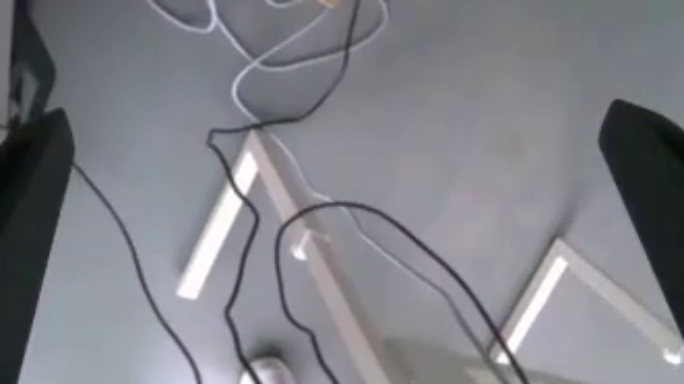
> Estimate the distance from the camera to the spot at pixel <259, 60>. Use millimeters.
roughly 1075mm
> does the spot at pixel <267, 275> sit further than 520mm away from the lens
yes
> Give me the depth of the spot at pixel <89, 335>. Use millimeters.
roughly 1190mm
